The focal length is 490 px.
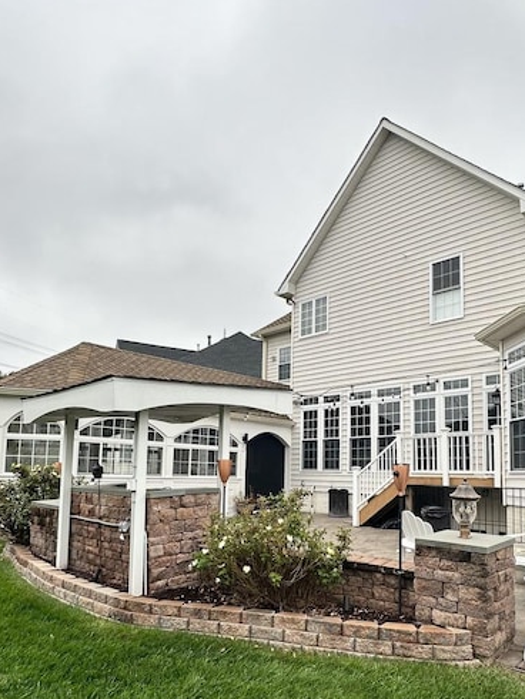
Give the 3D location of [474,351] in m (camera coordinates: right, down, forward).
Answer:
(5.05, 0.12, 11.49)

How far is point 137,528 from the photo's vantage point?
4.95m

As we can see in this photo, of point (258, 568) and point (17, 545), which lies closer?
point (258, 568)

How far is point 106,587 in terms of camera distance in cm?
525

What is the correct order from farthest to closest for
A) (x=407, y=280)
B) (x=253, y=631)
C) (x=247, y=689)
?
(x=407, y=280)
(x=253, y=631)
(x=247, y=689)

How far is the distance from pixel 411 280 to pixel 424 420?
380 centimetres

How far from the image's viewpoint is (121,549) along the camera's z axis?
539cm

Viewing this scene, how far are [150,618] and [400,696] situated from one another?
256cm

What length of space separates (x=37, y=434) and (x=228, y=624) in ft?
30.6

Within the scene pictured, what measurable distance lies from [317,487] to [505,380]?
6.21 metres

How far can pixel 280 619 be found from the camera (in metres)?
4.07

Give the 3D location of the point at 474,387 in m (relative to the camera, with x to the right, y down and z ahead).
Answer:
(5.00, 0.94, 11.22)

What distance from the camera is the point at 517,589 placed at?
18.5 feet

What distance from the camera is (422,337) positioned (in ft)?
41.5

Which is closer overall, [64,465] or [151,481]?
[64,465]

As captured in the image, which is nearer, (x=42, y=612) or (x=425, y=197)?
(x=42, y=612)

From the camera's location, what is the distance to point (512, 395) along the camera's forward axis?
9725 millimetres

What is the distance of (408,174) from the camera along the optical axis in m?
13.9

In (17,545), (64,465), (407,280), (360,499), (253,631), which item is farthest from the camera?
(407,280)

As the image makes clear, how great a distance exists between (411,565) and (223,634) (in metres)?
2.10

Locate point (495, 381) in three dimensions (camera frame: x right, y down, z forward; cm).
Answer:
(534, 79, 1089)

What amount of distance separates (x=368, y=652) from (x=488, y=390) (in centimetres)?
857

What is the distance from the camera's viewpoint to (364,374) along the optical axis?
44.7ft
